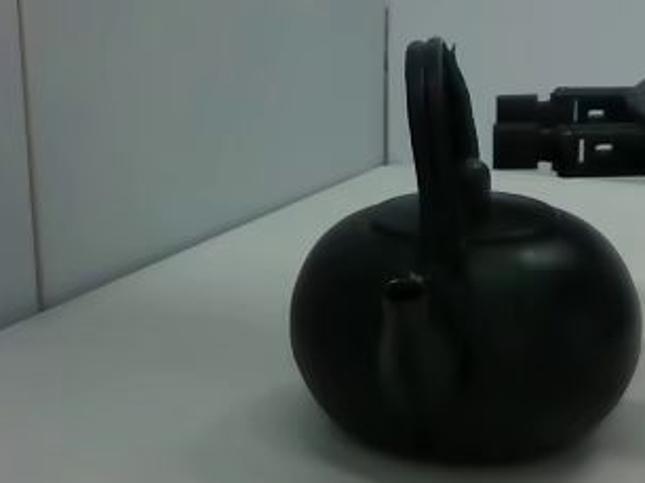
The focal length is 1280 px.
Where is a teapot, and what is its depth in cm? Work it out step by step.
Location: (466, 330)
Opposite edges: (311, 393), (545, 202)
Size in the image = sqrt((545 - 311)^2 + (393 - 202)^2) = 302 px
Real size ≈ 11.5 cm
Distance from the camera = focal length * real size / size in the image = 1280 * 11.5 / 302 = 48.7 cm
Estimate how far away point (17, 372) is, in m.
0.60
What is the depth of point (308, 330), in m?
0.49
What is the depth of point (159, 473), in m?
0.49
